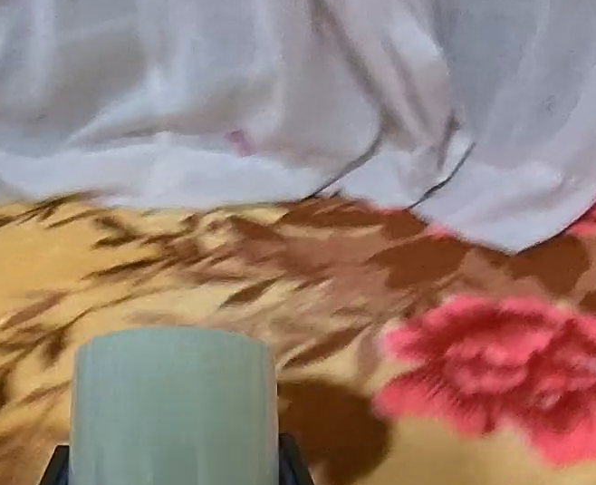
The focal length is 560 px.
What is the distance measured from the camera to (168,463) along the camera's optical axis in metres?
0.090

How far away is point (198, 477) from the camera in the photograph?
0.090m

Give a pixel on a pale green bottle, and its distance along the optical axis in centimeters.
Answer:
[173, 463], 9.0 centimeters

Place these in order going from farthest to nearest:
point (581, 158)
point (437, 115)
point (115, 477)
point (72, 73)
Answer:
point (72, 73) → point (437, 115) → point (581, 158) → point (115, 477)

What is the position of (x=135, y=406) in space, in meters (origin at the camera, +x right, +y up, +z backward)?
(-0.029, -0.029, -0.094)

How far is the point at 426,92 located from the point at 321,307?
0.229 meters

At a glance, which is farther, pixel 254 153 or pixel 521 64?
pixel 254 153

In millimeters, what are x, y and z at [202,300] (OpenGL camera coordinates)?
(-76, -46, -437)

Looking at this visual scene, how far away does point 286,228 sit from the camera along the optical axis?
54.9 centimetres

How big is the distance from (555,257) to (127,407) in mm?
467

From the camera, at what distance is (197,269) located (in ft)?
1.598

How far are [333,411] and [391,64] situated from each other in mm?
313

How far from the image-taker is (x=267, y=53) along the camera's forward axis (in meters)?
0.533

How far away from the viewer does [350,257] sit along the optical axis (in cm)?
50.0

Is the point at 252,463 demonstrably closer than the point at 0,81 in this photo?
Yes

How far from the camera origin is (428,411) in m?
0.317

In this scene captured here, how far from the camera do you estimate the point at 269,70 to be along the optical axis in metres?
0.543

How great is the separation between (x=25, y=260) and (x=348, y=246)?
12.56 inches
